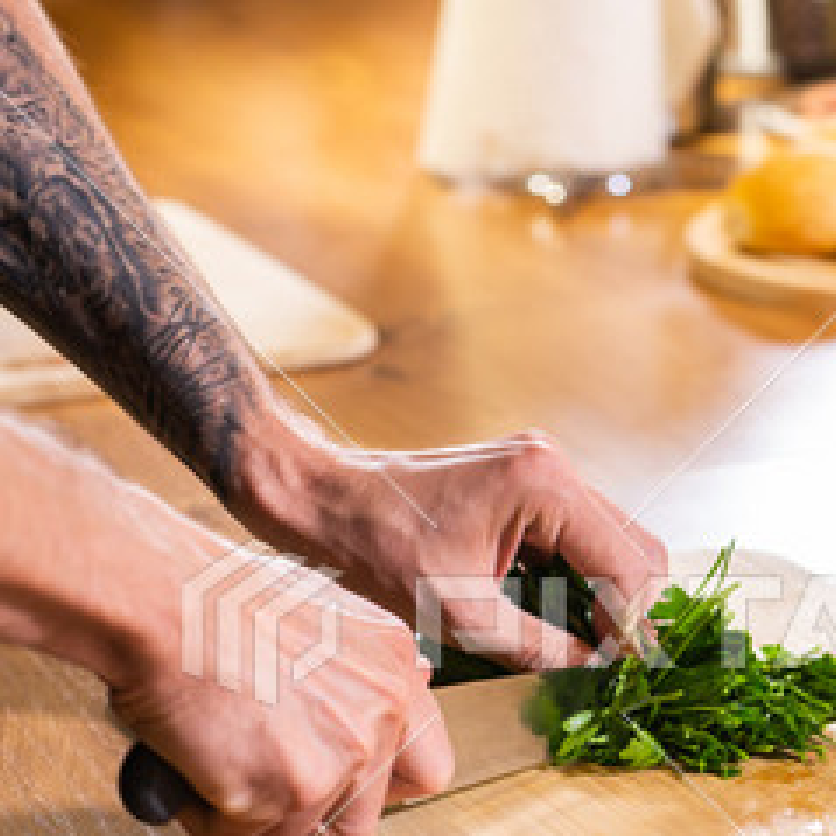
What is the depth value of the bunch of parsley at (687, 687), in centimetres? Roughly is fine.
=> 165 cm
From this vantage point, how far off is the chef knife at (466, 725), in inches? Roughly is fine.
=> 64 in
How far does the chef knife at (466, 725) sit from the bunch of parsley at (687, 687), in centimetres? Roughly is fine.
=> 10 cm
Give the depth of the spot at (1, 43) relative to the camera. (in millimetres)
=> 1971 mm
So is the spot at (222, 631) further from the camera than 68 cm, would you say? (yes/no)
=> yes
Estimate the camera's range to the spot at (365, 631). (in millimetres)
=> 1580 mm
